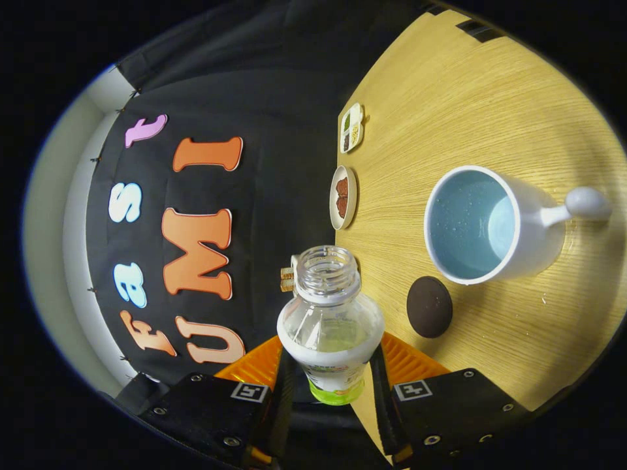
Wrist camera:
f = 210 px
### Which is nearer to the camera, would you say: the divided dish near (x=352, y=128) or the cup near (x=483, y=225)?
Going with the cup.

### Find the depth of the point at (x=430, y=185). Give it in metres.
Depth: 0.297 m.

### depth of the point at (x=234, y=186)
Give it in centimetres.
Somewhere near 75.1 cm.

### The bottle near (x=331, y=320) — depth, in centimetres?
9.8 cm or so.

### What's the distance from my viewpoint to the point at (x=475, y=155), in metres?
It's about 0.206 m away.

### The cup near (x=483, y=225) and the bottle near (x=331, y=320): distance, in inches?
About 7.3 in apart.

